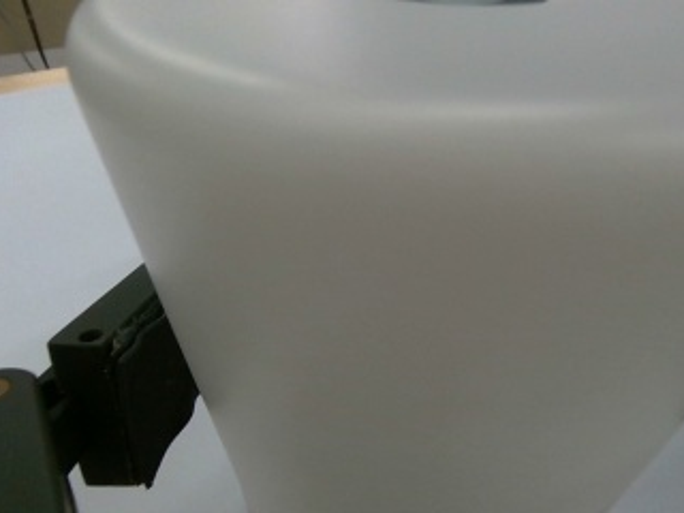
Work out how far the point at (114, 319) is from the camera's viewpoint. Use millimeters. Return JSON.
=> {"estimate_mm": 71}
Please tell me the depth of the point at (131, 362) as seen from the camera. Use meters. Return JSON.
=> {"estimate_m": 0.069}
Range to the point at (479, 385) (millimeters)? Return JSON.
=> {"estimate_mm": 53}
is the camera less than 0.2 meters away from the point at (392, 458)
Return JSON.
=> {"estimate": true}
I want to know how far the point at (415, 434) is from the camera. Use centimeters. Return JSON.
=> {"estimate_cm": 6.0}
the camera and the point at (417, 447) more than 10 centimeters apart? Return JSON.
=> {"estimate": false}
